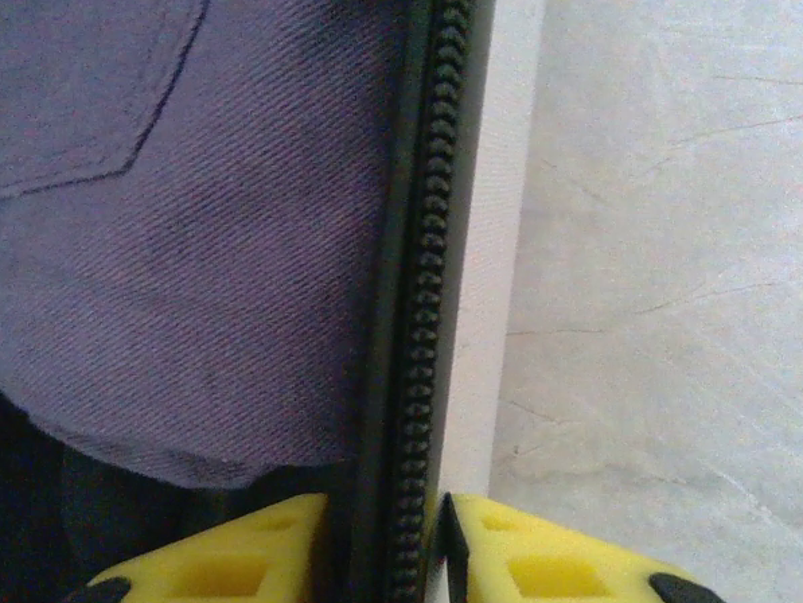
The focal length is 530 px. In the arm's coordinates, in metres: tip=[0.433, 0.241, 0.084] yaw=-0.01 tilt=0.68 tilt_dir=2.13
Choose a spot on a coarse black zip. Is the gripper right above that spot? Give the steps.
Coarse black zip: at (428, 241)
Going straight down, the gripper lands at: (475, 467)
Offset right in the image ≈ 0.018 m (measured in the arm's xy plane; from this camera angle, the point appears left of the landing spot)
Offset up in the image ≈ 0.042 m
Image right, in the arm's axes = (cos(yaw), sin(yaw)) = (cos(-0.01), sin(-0.01)) = (1.000, -0.010)
Image up, in the arm's axes = (-sin(yaw), cos(yaw)) = (0.010, 1.000)
Move = offset right * image right + offset up * image up = 0.018 * (1.000, -0.010) + 0.042 * (0.010, 1.000) = (0.018, 0.042) m
New position = tip + move = (0.433, 0.241) + (0.018, 0.042) = (0.451, 0.283) m
Length of the move = sqrt(0.018^2 + 0.042^2) = 0.046 m
Lined up (within 0.02 m)? 0.046 >= 0.02, so no
